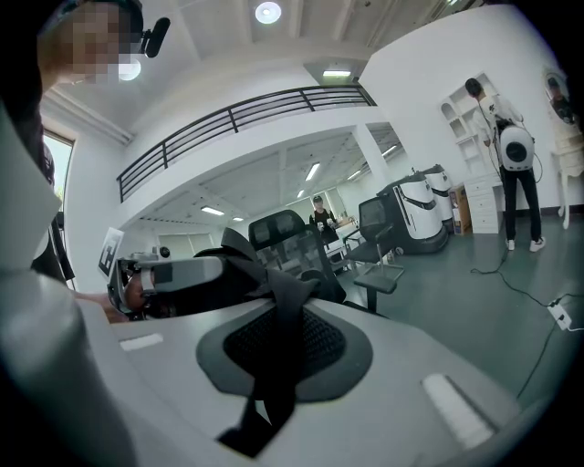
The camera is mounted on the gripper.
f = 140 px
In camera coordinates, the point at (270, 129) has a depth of 193 cm.
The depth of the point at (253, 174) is 319 cm.
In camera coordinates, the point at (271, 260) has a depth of 81 cm.
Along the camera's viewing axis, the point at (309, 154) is 329 cm out.
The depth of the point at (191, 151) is 204 cm.
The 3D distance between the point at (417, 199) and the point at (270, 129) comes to 234 cm.
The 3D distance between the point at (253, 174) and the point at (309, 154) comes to 153 cm.
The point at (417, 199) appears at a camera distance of 134 cm.
